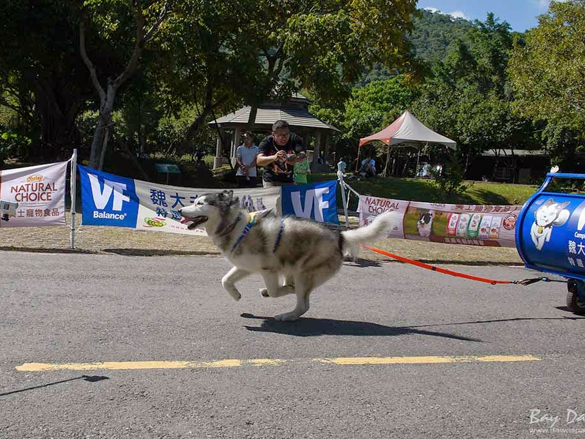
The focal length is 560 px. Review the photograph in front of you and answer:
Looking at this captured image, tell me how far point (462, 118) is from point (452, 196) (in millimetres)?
22002

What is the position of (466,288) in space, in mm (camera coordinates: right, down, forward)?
(2676, 1055, 8694)

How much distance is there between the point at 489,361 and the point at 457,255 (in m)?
7.13

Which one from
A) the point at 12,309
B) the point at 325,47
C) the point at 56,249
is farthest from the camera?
the point at 325,47

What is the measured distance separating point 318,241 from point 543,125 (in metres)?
46.9

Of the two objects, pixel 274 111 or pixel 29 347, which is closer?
pixel 29 347

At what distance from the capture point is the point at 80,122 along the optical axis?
123 feet

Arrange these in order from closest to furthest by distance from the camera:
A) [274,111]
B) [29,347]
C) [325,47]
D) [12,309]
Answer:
1. [29,347]
2. [12,309]
3. [325,47]
4. [274,111]

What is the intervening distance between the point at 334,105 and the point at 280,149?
50.6 feet

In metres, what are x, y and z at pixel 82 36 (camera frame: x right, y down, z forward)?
(-7.16, -6.23, 19.06)

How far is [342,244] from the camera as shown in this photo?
616 centimetres

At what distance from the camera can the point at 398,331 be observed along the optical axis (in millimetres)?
6001

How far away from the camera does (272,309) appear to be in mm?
6568

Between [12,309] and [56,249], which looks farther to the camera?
[56,249]

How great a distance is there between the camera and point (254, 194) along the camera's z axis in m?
10.4

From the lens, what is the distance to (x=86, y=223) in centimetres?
1013

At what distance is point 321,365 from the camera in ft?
15.6

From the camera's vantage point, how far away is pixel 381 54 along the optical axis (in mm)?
20630

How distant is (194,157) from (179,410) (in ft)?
138

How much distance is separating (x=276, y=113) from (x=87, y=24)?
60.5 feet

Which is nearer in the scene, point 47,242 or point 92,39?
point 47,242

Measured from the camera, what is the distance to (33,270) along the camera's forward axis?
778 cm

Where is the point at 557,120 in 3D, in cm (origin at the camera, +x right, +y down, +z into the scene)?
(1638, -610, 3493)
